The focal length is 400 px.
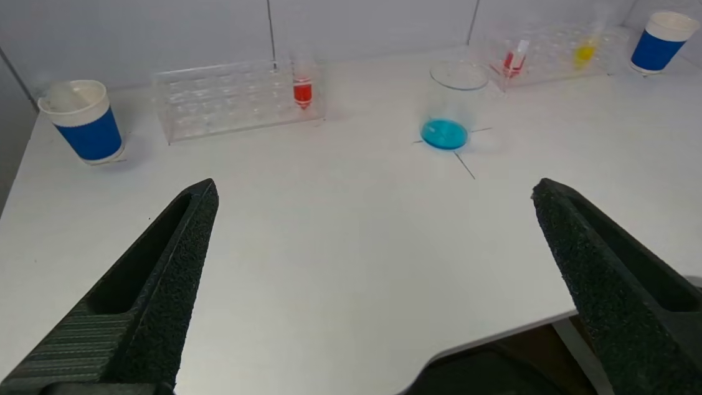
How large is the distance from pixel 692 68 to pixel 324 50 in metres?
0.715

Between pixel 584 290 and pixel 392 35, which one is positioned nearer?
pixel 584 290

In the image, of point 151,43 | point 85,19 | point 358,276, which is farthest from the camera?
point 151,43

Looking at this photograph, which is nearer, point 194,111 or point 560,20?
point 194,111

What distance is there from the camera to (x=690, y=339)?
6.7cm

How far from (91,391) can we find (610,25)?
3.672ft

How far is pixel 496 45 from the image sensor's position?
768 millimetres

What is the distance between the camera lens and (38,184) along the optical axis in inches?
20.77

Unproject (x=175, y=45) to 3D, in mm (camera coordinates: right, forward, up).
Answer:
(-290, 660, 251)

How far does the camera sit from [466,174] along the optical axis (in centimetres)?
56.0

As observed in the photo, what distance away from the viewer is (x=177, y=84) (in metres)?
0.668

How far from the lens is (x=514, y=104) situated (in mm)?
678

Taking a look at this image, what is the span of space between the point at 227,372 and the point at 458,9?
0.728m

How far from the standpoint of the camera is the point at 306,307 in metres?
0.418

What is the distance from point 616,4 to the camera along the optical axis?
0.861 meters

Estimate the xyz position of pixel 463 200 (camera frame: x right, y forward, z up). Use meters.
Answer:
(0.147, 0.527, -0.005)

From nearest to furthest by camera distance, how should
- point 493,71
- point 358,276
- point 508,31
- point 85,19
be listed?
point 358,276 → point 85,19 → point 493,71 → point 508,31

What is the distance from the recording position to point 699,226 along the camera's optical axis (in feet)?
1.670

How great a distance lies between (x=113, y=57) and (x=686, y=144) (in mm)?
918

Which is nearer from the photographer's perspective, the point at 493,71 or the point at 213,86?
the point at 213,86

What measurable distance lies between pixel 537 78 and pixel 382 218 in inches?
17.44

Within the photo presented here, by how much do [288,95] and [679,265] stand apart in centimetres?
57.0

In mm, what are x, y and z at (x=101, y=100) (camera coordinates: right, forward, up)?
(-318, 505, 123)
